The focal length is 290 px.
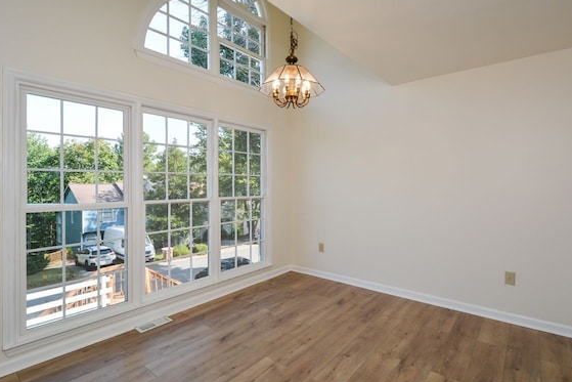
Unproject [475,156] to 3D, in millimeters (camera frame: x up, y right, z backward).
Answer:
(350, 1917, -2812)

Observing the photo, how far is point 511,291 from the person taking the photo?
2.63 meters

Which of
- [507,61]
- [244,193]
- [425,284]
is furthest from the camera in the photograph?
[244,193]

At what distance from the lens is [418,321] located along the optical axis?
2705mm

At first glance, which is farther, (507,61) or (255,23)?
(255,23)

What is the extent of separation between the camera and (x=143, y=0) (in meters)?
2.69

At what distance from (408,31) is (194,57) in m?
2.13

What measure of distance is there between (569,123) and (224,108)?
3.33 m

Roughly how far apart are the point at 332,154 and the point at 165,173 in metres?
2.10

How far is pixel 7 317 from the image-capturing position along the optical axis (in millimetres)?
2057

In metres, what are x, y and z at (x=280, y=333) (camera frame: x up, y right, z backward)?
(-1.26, -0.04, -2.53)

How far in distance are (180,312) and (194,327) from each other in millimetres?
376

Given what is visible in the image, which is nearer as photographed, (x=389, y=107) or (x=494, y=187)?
(x=494, y=187)

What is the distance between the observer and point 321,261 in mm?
4041

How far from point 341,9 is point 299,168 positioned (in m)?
2.50

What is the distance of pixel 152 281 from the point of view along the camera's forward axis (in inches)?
113

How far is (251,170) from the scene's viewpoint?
3.85 metres

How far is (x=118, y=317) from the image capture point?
2.58 meters

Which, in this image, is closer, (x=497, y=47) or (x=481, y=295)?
(x=497, y=47)

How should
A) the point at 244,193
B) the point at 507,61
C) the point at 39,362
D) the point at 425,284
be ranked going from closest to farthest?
the point at 39,362
the point at 507,61
the point at 425,284
the point at 244,193

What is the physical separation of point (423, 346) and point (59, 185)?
10.3 feet

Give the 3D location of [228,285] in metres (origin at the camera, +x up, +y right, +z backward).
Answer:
(-1.13, -0.67, -3.48)

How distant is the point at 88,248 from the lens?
2.48 metres
